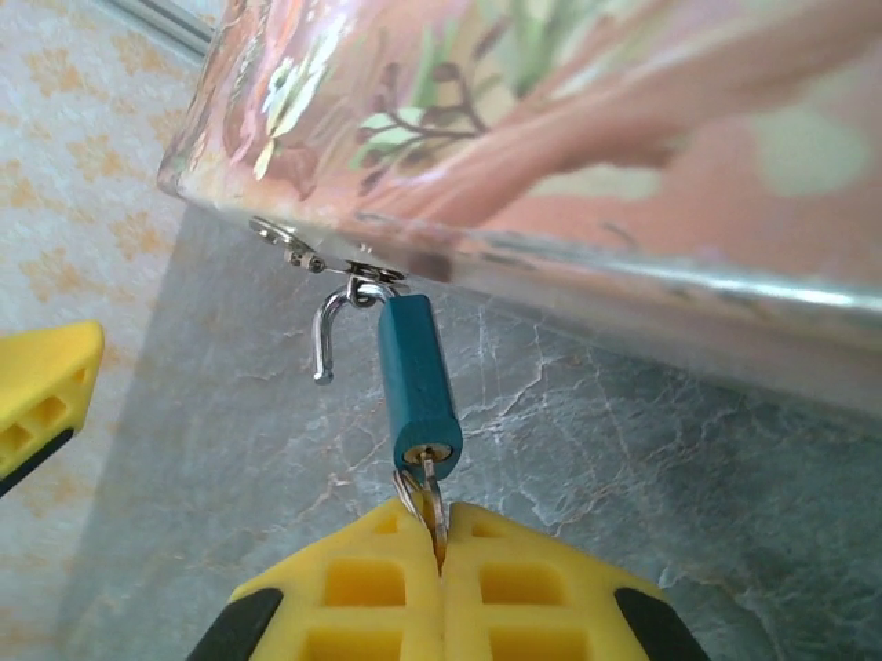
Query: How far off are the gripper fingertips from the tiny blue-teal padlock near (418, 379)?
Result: 2.9 cm
